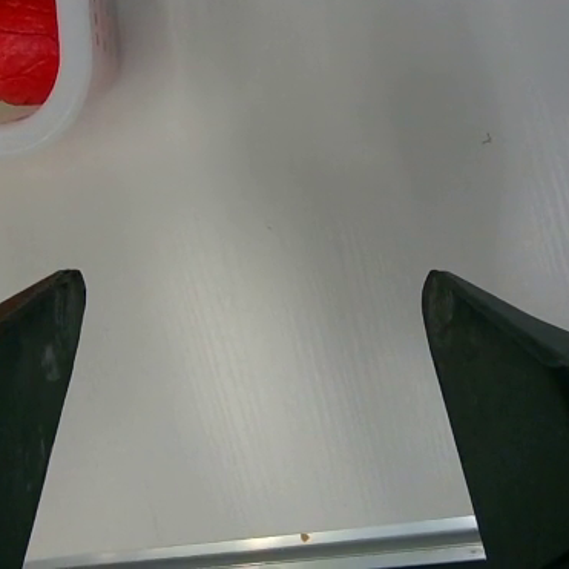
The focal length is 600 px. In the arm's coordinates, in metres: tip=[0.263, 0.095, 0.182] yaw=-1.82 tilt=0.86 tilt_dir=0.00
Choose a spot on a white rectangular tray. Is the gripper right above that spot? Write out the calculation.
White rectangular tray: at (83, 0)
Where the gripper would land: (344, 230)
Gap right in the picture ≈ -0.084 m
Gap up in the picture ≈ 0.095 m
Picture right, in the arm's axes = (cos(yaw), sin(yaw)) = (cos(-1.82), sin(-1.82)) = (-0.247, -0.969)
Picture up, in the arm's axes = (-sin(yaw), cos(yaw)) = (0.969, -0.247)
Move = gap right × picture right + gap up × picture up = -0.084 × (-0.247, -0.969) + 0.095 × (0.969, -0.247) = (0.113, 0.058) m
Goal = tip + move = (0.263, 0.095) + (0.113, 0.058) = (0.376, 0.153) m
Length of the move = √(0.113² + 0.058²) = 0.127 m
Lined up (within 0.02 m)? 0.127 ≥ 0.02, so no
